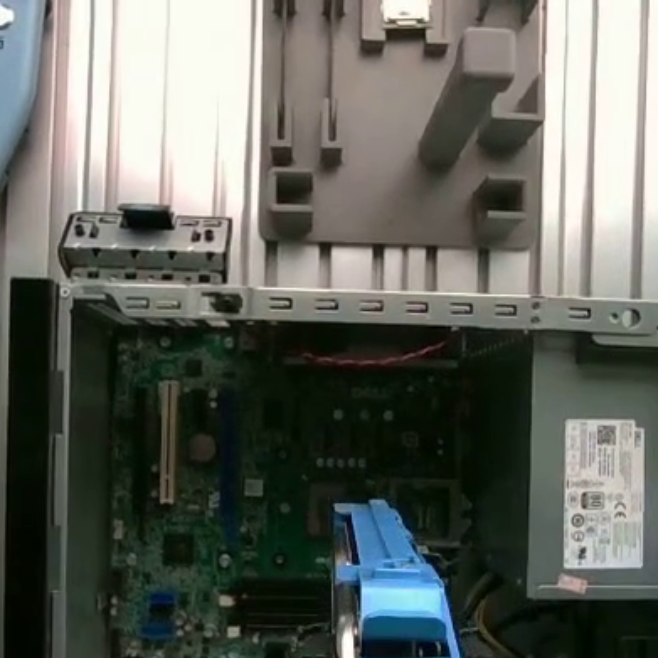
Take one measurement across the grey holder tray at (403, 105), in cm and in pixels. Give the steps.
True size ≈ 19.6 cm
Opposite edges: (263, 124), (541, 124)
Size in pixels = 541 - 263 = 278 px
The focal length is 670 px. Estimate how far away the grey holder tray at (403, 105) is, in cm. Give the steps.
Distance = focal length * true size / size in pixels = 670 * 19.6 / 278 = 47.2 cm
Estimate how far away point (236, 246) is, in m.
0.49
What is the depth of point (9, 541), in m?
0.32
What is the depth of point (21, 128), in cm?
45.5
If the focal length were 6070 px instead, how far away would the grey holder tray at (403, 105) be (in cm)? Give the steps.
Distance = focal length * true size / size in pixels = 6070 * 19.6 / 278 = 428.0 cm
